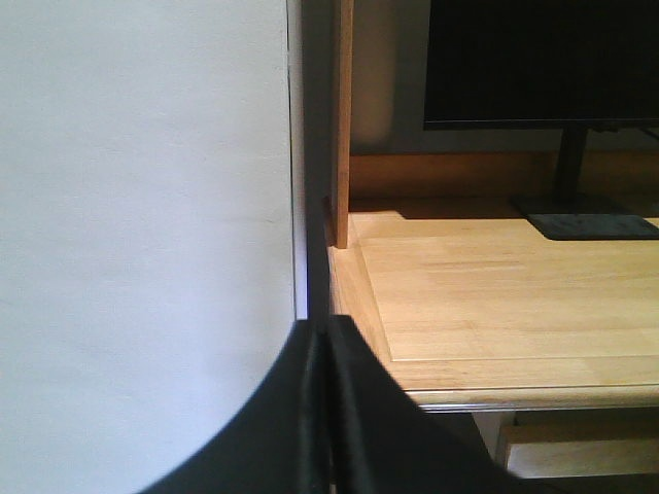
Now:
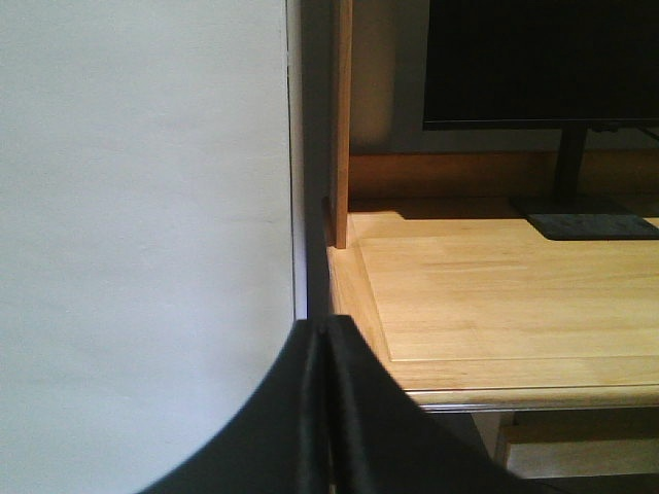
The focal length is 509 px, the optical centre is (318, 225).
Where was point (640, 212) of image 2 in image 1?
[641, 212]
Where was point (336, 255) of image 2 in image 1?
[336, 255]
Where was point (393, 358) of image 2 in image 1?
[394, 358]
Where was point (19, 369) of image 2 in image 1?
[19, 369]
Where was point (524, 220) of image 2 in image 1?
[525, 220]
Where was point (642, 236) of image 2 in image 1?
[642, 236]
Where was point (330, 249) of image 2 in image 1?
[330, 249]
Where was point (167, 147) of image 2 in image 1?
[167, 147]
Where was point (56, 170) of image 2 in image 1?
[56, 169]
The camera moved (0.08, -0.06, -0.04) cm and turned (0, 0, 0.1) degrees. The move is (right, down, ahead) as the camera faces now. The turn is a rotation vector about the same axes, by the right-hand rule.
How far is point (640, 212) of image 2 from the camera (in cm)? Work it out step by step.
In image 1: (641, 212)
Lens distortion: small
With the camera's turn undone = (641, 212) rotated by (0, 0, -0.1) degrees = (641, 211)
Disparity in x = 641 − 640 = 1 px, too small to triangulate
Depth by eye ≈ 85.2 cm
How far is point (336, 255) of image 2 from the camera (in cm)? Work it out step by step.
In image 1: (336, 255)
Lens distortion: small
With the camera's turn undone = (336, 255) rotated by (0, 0, -0.1) degrees = (336, 255)
Disparity in x = 336 − 336 = 0 px, too small to triangulate
Depth by eye ≈ 71.0 cm
